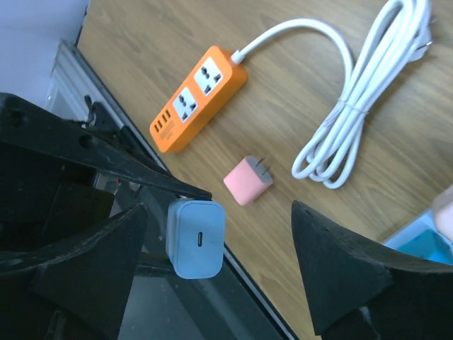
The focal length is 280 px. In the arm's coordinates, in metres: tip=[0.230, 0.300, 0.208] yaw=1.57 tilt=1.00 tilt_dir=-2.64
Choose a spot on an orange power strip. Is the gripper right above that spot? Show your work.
Orange power strip: pixel (216, 78)
Where the gripper would land: (322, 183)
Offset right in the picture ~ -0.114 m
Offset up in the picture ~ 0.121 m
Picture right, in the arm's axes = (cos(yaw), sin(yaw)) = (cos(1.57), sin(1.57)) = (0.001, 1.000)
Picture up, in the arm's axes = (-sin(yaw), cos(yaw)) = (-1.000, 0.001)
Move = offset right * picture right + offset up * picture up = -0.114 * (0.001, 1.000) + 0.121 * (-1.000, 0.001) = (-0.121, -0.114) m
Goal = tip + move = (0.230, 0.300) + (-0.121, -0.114) = (0.109, 0.186) m
Distance to move = sqrt((-0.121)**2 + (-0.114)**2) = 0.166 m
Lined up (within 0.02 m)? 0.166 >= 0.02, so no
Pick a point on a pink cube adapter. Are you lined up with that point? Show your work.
Pink cube adapter: pixel (249, 178)
Where the gripper would land: (322, 183)
Offset right in the picture ~ -0.077 m
Offset up in the picture ~ 0.004 m
Picture right, in the arm's axes = (cos(yaw), sin(yaw)) = (cos(1.57), sin(1.57)) = (0.001, 1.000)
Picture up, in the arm's axes = (-sin(yaw), cos(yaw)) = (-1.000, 0.001)
Move = offset right * picture right + offset up * picture up = -0.077 * (0.001, 1.000) + 0.004 * (-1.000, 0.001) = (-0.004, -0.077) m
Goal = tip + move = (0.230, 0.300) + (-0.004, -0.077) = (0.226, 0.223) m
Distance to move = sqrt((-0.004)**2 + (-0.077)**2) = 0.077 m
Lined up (within 0.02 m)? 0.077 >= 0.02, so no
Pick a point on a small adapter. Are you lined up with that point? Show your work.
Small adapter: pixel (195, 222)
Where the gripper would land: (322, 183)
Offset right in the picture ~ -0.017 m
Offset up in the picture ~ -0.010 m
Picture right, in the arm's axes = (cos(yaw), sin(yaw)) = (cos(1.57), sin(1.57)) = (0.001, 1.000)
Picture up, in the arm's axes = (-sin(yaw), cos(yaw)) = (-1.000, 0.001)
Move = offset right * picture right + offset up * picture up = -0.017 * (0.001, 1.000) + (-0.010) * (-1.000, 0.001) = (0.010, -0.017) m
Goal = tip + move = (0.230, 0.300) + (0.010, -0.017) = (0.240, 0.283) m
Distance to move = sqrt(0.010**2 + (-0.017)**2) = 0.01972 m
Lined up (within 0.02 m)? 0.01972 < 0.02, so yes
